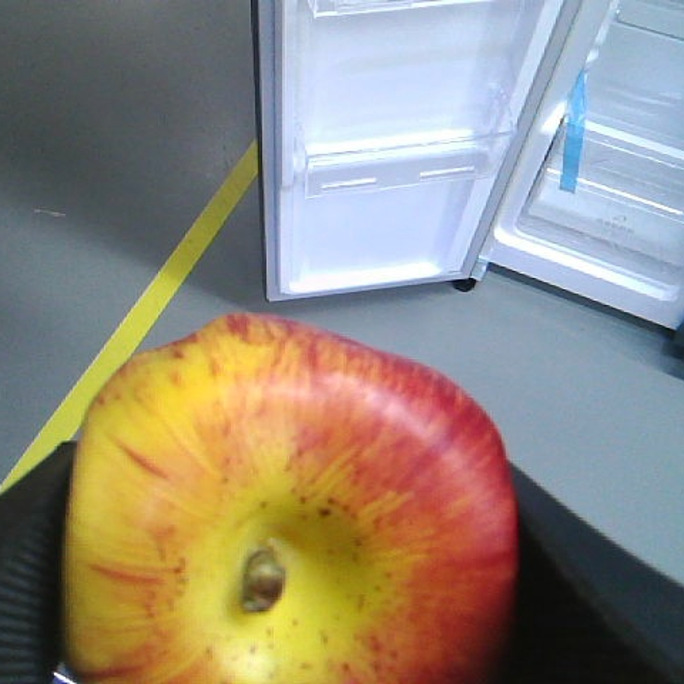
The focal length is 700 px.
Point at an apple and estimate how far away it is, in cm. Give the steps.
Pixel: (292, 506)
Endpoints: (69, 498), (513, 498)
Apparent span = 513 - 69 = 444 px
Real span ≈ 6.0 cm
Depth = focal length × real span / apparent span = 700 × 6.0 / 444 = 9.5 cm
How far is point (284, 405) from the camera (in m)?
0.099
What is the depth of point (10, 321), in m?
1.342
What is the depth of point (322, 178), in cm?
97.6
